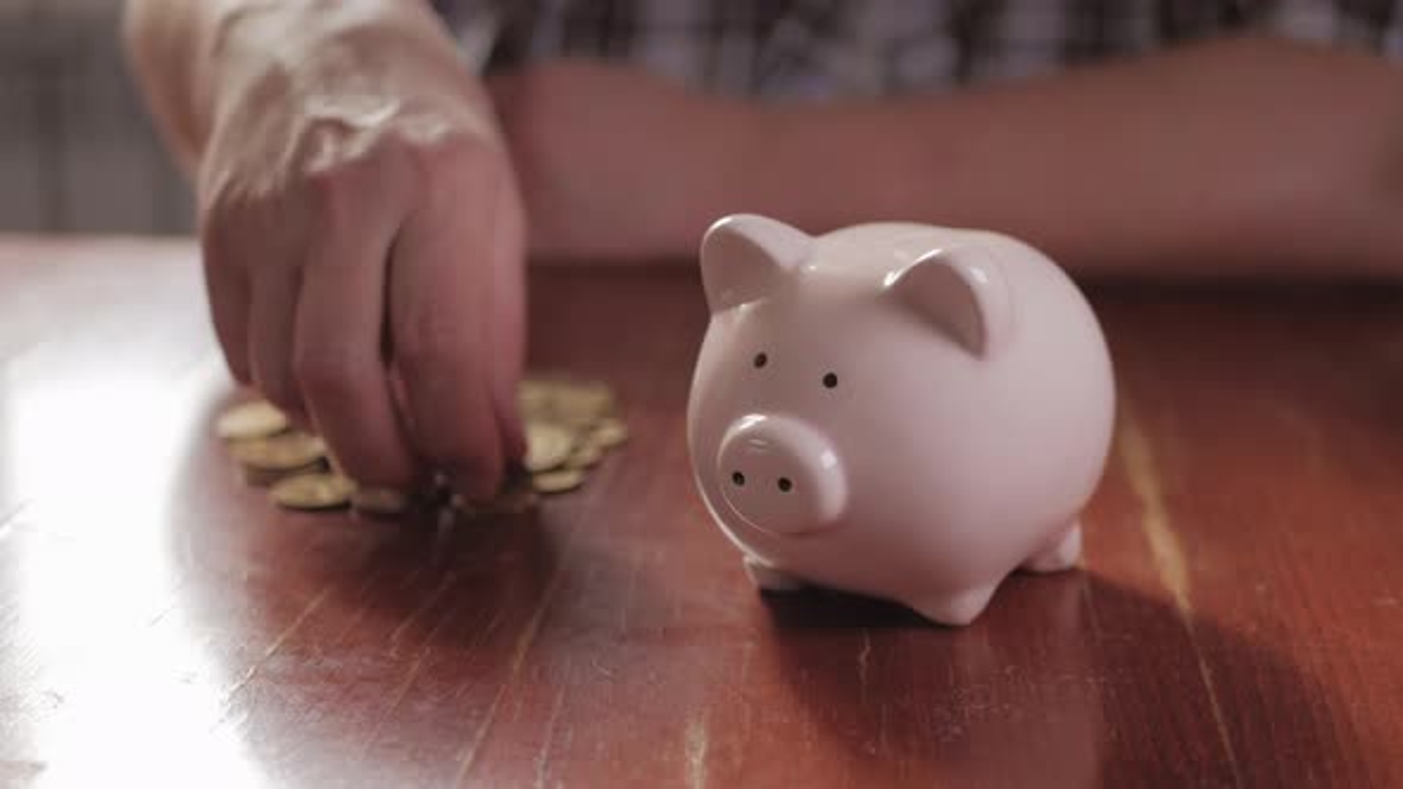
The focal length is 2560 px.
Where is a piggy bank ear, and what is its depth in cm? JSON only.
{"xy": [959, 295], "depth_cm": 52.2}
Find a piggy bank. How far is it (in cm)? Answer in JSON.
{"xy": [897, 409], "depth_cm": 52.3}
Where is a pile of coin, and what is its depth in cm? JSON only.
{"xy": [329, 488], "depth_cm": 63.8}
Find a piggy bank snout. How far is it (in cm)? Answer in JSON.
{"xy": [781, 474], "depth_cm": 52.2}
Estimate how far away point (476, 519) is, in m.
0.624
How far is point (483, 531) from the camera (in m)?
0.615
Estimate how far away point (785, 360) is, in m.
0.529
